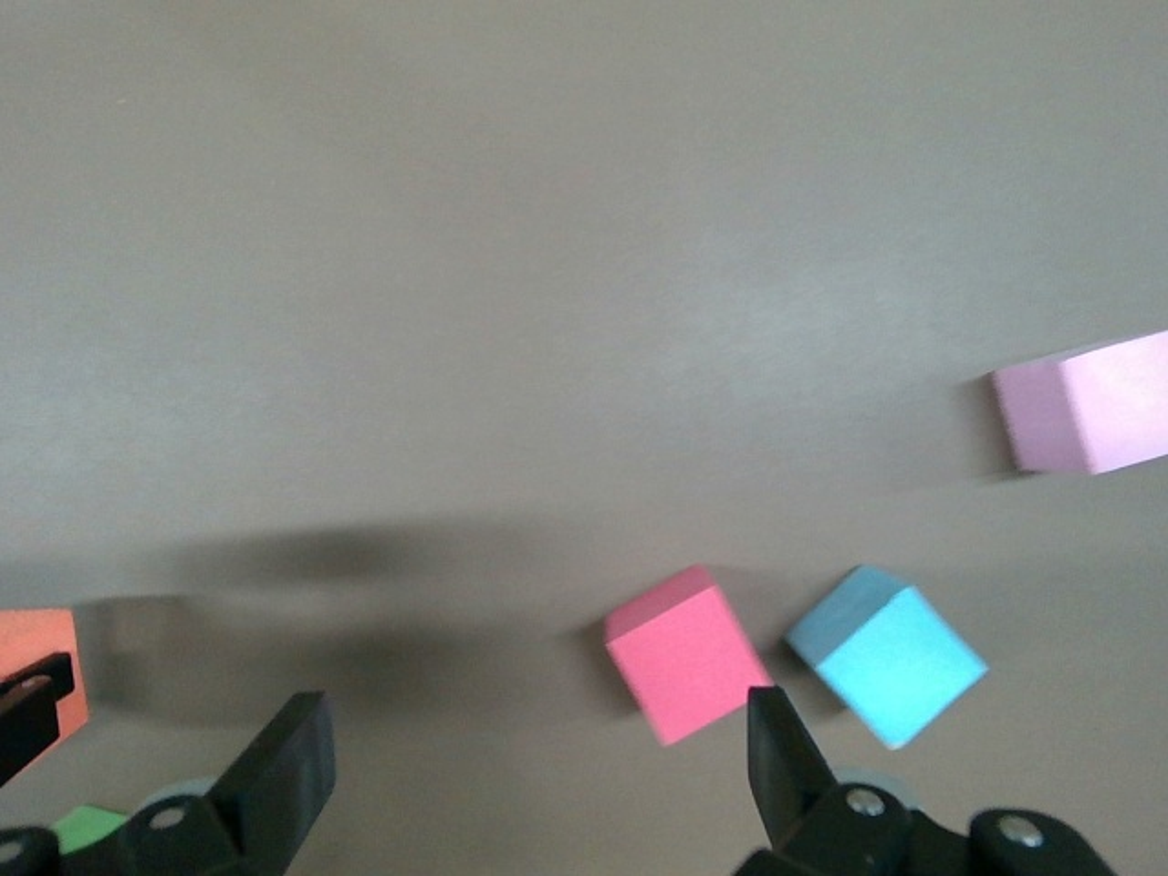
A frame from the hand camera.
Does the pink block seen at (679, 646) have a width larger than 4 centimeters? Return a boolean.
true

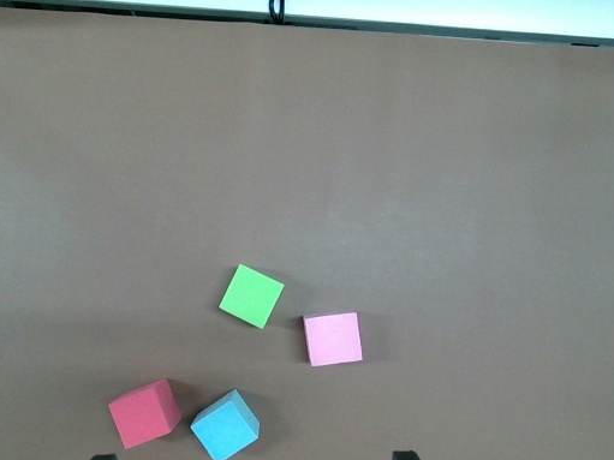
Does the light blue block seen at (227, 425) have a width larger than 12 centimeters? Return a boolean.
false

